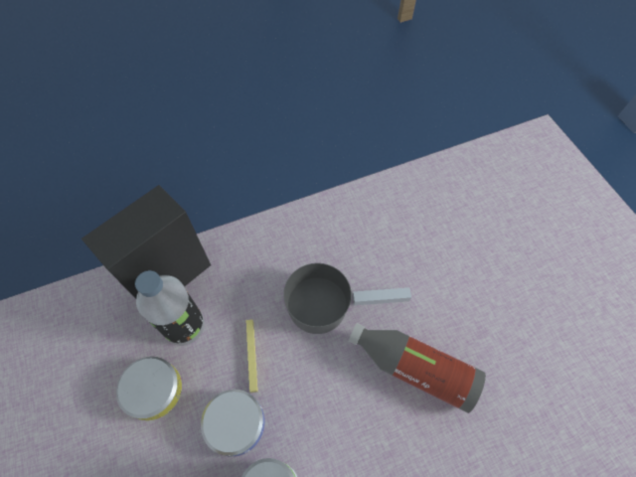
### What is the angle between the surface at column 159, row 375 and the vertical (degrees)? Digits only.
90

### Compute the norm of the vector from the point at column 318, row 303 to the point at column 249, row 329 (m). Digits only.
0.116

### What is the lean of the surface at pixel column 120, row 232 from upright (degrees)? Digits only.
90

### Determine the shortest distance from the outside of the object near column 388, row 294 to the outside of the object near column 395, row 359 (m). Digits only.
0.041

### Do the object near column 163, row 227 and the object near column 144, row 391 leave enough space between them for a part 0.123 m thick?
No

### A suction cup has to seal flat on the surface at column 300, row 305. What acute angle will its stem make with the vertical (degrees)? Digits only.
0

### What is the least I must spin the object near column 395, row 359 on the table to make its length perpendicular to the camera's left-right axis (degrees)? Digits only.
64

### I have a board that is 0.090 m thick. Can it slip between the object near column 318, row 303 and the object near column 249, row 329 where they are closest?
No

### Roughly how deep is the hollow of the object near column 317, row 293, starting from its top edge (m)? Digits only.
0.047

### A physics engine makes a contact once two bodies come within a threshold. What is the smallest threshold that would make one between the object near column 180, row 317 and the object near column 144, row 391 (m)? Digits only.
0.028

